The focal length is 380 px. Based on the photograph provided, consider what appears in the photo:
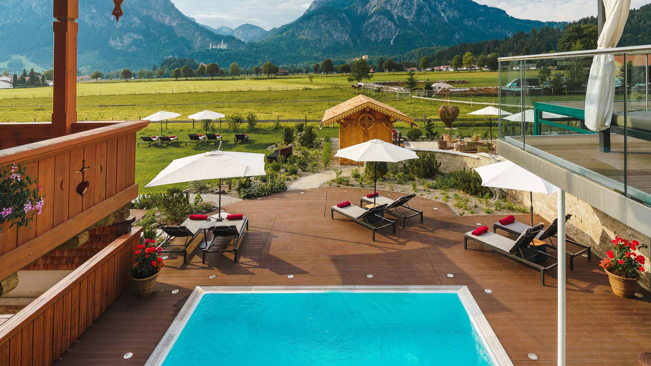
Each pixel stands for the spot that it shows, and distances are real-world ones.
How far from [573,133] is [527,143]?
2.19ft

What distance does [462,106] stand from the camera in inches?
1853

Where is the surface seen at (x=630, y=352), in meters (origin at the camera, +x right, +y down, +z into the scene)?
(4.02, 2.24, 4.97)

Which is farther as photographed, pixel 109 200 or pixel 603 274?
pixel 603 274

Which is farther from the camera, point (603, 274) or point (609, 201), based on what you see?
point (603, 274)

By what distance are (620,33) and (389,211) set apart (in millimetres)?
7595

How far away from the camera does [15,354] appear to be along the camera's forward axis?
424cm

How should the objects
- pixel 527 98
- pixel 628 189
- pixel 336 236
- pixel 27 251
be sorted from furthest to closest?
1. pixel 336 236
2. pixel 527 98
3. pixel 27 251
4. pixel 628 189

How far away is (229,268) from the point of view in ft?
25.3

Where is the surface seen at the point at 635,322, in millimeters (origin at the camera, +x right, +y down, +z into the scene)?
(4655, 2097, 5672)

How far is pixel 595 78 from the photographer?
3.76m

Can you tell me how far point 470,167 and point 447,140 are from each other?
608 cm

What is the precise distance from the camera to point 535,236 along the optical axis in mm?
7426

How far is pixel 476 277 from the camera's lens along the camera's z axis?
7.21 metres

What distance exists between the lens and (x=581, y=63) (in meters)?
3.99

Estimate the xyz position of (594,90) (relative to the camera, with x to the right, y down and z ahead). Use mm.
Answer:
(2692, -923, 3771)

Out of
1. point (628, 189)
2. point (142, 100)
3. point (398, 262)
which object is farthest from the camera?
point (142, 100)

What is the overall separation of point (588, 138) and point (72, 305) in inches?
269

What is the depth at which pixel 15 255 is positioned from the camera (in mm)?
3664

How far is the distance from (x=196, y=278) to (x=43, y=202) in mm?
3728

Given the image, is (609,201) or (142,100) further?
(142,100)

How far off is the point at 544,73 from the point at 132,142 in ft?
20.1

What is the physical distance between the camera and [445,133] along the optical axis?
1070 inches
